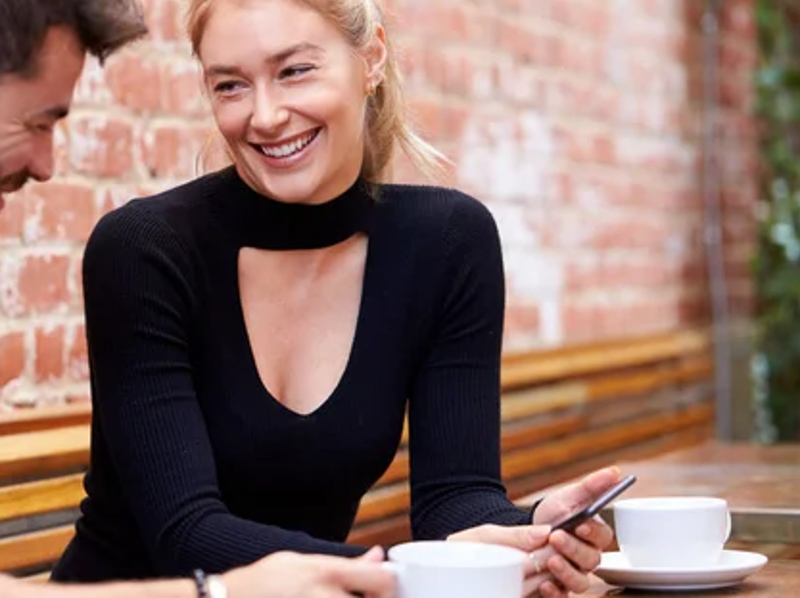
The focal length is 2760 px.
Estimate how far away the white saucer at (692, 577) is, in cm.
201.1
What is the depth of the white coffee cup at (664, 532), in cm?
200.9
